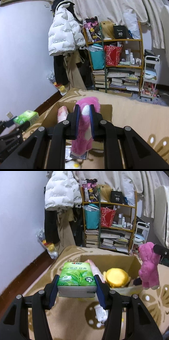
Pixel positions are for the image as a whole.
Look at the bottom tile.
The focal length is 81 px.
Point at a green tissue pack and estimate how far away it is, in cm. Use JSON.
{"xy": [76, 275], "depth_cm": 11.3}
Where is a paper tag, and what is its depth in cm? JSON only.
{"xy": [100, 314], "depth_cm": 21.7}
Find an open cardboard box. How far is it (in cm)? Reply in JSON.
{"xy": [120, 259], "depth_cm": 29.3}
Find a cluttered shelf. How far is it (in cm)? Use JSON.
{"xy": [110, 225], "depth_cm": 91.6}
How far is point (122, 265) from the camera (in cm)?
30.9
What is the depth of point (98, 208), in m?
0.814
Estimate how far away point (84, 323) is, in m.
0.196
